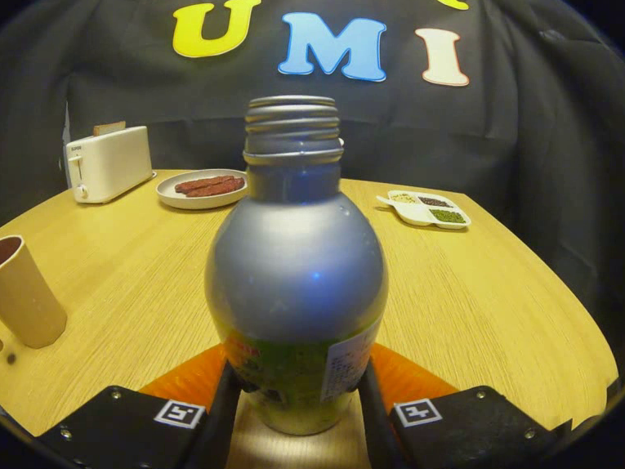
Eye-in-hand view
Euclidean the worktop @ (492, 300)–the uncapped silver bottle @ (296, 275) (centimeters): 29.4
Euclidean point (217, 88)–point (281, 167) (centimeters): 85.5
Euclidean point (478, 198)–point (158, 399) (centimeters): 90.9
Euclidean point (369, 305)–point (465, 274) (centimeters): 29.2
